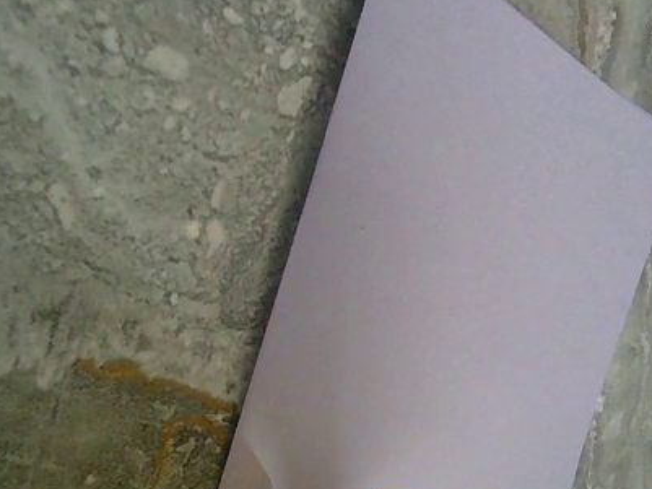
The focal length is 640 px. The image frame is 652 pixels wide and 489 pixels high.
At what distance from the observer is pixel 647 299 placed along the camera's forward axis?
0.482ft

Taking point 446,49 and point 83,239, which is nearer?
point 83,239

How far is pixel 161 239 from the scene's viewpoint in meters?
0.07

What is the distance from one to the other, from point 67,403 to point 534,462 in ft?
0.33

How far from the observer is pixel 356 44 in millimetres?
78

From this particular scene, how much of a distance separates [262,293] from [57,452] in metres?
0.03

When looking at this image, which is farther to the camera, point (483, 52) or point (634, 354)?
point (634, 354)

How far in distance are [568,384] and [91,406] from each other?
9.9 centimetres

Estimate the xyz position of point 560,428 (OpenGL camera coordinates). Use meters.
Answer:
(0.050, -0.039, -0.134)

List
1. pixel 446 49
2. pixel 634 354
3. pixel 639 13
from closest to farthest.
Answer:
pixel 446 49
pixel 639 13
pixel 634 354

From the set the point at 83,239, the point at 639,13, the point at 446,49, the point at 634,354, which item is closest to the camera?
the point at 83,239

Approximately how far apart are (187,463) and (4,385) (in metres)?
0.03

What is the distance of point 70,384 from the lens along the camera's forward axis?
0.215 feet

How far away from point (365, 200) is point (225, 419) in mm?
33

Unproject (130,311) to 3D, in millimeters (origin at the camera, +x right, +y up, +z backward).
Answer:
(-21, -7, -68)

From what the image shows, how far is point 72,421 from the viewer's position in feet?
0.22

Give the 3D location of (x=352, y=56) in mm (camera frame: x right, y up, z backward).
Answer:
(3, 22, -78)

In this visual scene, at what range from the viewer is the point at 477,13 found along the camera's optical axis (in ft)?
0.29

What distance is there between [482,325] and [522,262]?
0.01 meters

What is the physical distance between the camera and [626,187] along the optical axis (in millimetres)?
126

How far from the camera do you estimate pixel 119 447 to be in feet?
0.23

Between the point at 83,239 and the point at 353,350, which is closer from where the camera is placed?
the point at 83,239

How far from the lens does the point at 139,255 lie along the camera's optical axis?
0.07m
